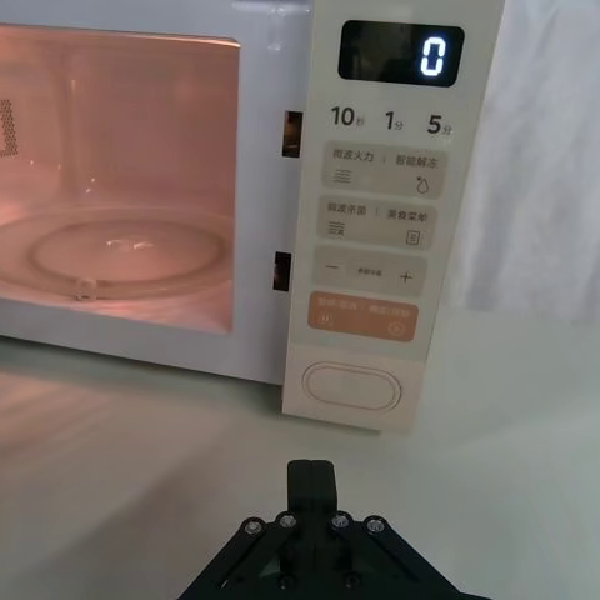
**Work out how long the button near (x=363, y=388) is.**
around 5.8 cm

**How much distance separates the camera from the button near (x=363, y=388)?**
around 29.0 cm

